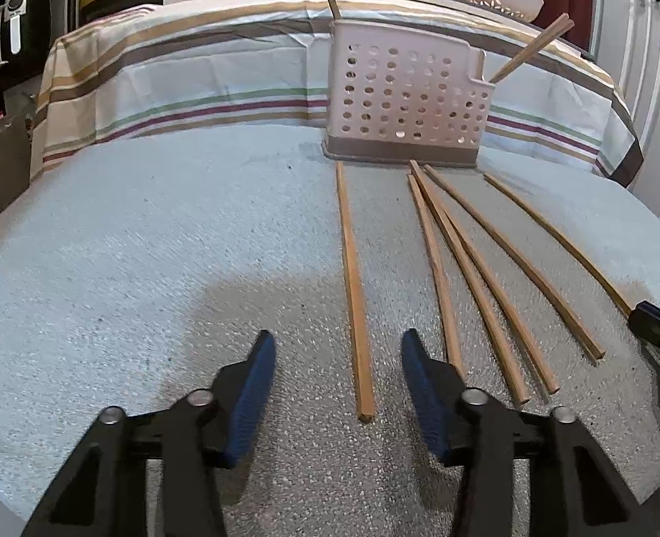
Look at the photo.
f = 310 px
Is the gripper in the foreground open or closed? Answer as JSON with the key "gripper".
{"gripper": "open"}
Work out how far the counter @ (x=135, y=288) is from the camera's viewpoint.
15.7 centimetres
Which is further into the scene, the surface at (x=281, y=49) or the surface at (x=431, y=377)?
the surface at (x=281, y=49)
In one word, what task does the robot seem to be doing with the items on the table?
Sorting
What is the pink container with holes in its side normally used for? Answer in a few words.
Holding or storing small items
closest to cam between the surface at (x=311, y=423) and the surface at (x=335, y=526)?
the surface at (x=335, y=526)
